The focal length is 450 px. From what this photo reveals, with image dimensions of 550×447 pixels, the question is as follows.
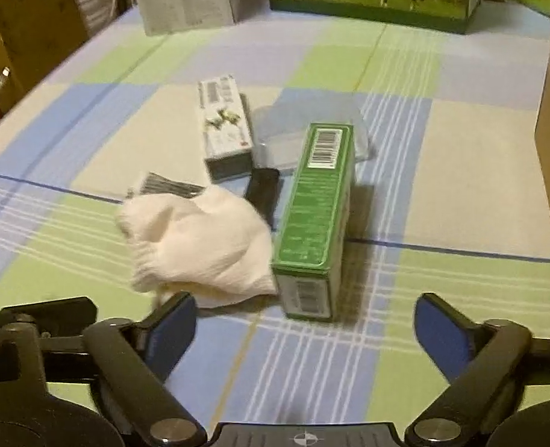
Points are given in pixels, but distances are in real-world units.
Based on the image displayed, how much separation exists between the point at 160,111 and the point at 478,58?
34.3 cm

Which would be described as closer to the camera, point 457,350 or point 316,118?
point 457,350

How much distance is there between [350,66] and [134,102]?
0.235 meters

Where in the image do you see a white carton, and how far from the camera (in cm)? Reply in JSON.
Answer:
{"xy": [225, 125], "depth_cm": 36.0}

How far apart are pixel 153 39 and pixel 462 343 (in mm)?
595

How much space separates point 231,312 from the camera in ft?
0.895

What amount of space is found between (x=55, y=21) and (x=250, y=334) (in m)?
1.300

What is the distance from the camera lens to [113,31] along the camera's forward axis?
2.046ft

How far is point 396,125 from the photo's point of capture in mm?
369

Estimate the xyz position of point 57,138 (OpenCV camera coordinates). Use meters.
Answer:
(-0.237, -0.088, 0.444)

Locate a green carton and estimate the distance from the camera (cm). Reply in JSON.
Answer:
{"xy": [315, 209], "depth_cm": 24.3}

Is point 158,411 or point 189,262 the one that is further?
point 189,262

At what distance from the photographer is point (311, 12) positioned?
54.7cm

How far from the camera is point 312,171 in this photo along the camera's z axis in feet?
0.860

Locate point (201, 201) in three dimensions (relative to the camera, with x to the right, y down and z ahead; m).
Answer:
(-0.046, -0.013, 0.279)

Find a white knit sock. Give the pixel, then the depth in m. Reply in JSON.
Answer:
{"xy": [197, 238], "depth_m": 0.259}

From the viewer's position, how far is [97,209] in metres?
0.357

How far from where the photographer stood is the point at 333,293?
235 millimetres

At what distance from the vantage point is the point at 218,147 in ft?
1.119

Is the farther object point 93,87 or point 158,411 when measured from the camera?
point 93,87
